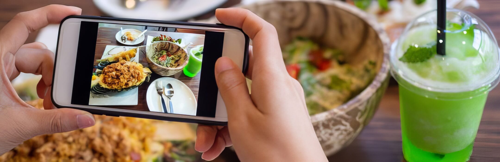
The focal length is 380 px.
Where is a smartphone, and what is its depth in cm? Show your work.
Location: (144, 68)
Opposite edges: (54, 66), (246, 69)
Span in the image = √((246 − 54)² + (69 − 66)²) = 192 px
True span ≈ 13.7 cm
Distance from the camera = focal length × true span / span in the image = 380 × 13.7 / 192 = 27.1 cm
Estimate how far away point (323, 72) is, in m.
0.408
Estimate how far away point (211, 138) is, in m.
0.308
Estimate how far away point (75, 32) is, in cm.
28.2
